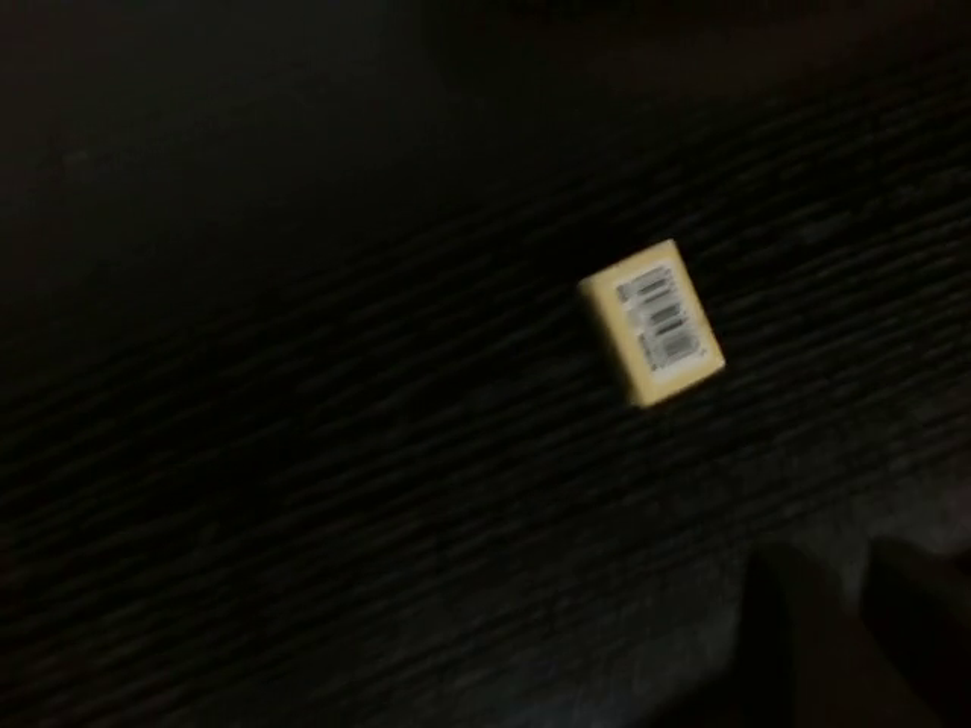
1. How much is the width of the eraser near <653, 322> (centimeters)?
Around 2.3cm, I'd say.
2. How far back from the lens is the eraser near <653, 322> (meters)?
0.205m.
